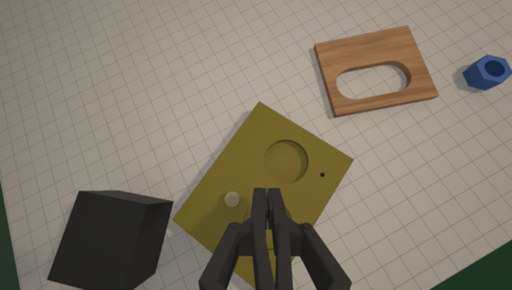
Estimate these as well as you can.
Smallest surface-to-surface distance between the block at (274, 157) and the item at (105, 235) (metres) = 0.012
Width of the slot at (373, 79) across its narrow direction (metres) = 0.041
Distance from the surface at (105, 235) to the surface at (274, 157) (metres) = 0.171
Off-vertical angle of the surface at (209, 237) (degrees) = 90
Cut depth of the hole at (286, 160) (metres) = 0.007
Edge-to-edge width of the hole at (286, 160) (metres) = 0.047
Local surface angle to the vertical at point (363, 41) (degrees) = 90
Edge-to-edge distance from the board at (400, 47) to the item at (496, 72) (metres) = 0.043
